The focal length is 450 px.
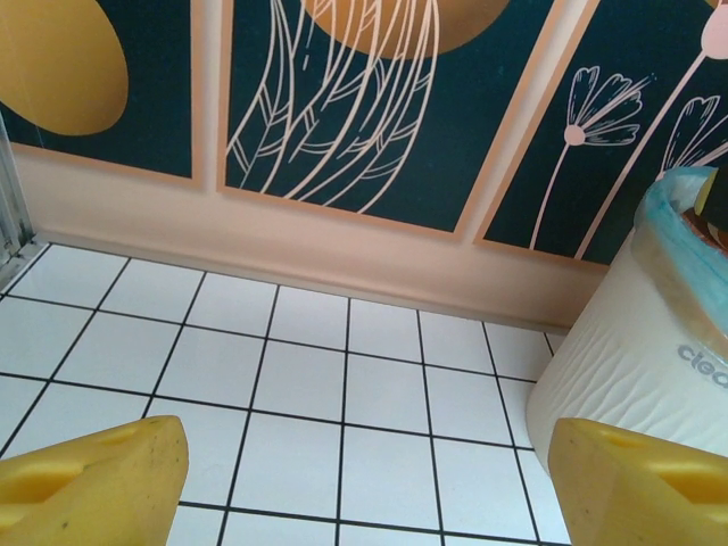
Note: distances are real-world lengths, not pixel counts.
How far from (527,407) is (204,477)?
38.0 centimetres

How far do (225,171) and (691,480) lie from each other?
0.562 m

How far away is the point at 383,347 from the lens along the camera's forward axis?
1.903 ft

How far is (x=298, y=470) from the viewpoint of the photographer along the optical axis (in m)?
0.435

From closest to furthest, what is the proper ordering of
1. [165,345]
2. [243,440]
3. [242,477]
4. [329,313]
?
1. [242,477]
2. [243,440]
3. [165,345]
4. [329,313]

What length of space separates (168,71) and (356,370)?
397mm

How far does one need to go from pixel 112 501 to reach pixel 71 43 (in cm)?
55.6

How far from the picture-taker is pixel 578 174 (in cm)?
55.4

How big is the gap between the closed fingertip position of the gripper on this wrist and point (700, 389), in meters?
0.353

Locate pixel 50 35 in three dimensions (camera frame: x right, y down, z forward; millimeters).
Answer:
(-324, -250, 464)

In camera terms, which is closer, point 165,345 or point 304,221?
point 165,345

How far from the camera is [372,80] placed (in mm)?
488

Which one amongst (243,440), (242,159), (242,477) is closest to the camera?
(242,477)

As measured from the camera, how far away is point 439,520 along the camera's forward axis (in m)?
0.430

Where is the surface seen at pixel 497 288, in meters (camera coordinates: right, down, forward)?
(0.204, 0.019, 0.676)

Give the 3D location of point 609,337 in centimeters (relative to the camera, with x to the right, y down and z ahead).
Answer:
(22.6, 5.6, 40.9)

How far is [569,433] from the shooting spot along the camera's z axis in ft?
0.282

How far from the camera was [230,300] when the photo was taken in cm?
58.0

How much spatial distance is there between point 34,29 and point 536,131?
0.551 m

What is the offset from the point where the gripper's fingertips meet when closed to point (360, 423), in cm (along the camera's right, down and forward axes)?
(-0.3, 12.7, 39.5)

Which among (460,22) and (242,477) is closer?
(242,477)

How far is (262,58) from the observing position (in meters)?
0.475

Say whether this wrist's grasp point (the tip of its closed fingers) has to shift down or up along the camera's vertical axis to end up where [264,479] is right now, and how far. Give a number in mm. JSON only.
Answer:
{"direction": "down", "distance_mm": 158}

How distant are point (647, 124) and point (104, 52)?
0.608 m

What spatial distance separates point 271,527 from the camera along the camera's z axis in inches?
15.40

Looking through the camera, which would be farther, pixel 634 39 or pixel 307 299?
pixel 307 299

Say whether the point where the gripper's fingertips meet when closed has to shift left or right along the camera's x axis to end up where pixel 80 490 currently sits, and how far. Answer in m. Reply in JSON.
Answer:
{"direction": "left", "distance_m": 0.041}
